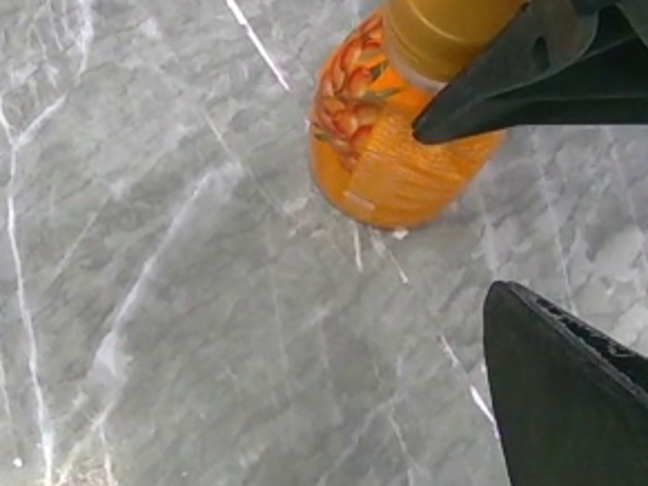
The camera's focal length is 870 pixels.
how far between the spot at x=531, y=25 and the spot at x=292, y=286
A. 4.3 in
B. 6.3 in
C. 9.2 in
B
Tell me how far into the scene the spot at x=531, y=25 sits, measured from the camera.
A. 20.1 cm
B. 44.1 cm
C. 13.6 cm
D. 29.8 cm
A
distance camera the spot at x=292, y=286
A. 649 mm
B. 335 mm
B
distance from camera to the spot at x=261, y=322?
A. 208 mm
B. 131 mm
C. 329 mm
C
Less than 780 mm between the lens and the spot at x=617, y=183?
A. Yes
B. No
A
